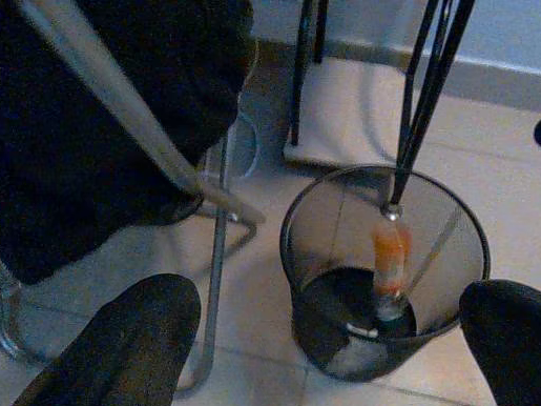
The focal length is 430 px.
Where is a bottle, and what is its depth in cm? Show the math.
Position in the image: (392, 237)
Endpoints: (375, 266), (408, 266)
Apparent size = 408 − 375 = 33 px
Real size ≈ 5.0 cm
Depth = focal length × real size ÷ apparent size = 430 × 5.0 ÷ 33 = 65.2 cm
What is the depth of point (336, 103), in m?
0.85
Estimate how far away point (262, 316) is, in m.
0.71
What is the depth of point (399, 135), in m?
0.81
